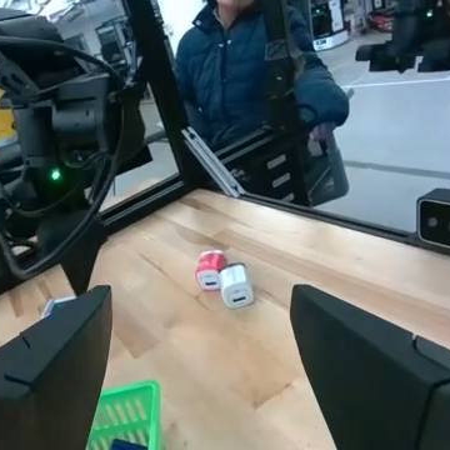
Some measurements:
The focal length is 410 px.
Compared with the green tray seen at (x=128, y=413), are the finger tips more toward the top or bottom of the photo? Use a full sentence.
The finger tips are closer to the top edge than the green tray seen at (x=128, y=413).
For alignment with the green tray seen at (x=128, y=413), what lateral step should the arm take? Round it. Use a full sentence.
I need to move sideways to line up with the green tray seen at (x=128, y=413), and the move is 0.04 metres to the left.
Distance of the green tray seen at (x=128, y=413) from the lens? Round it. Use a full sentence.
Seen from the camera, the green tray seen at (x=128, y=413) lies at a depth of 0.27 metres.
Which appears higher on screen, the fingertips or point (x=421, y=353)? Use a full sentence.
In the shot, the fingertips appear higher than point (x=421, y=353).
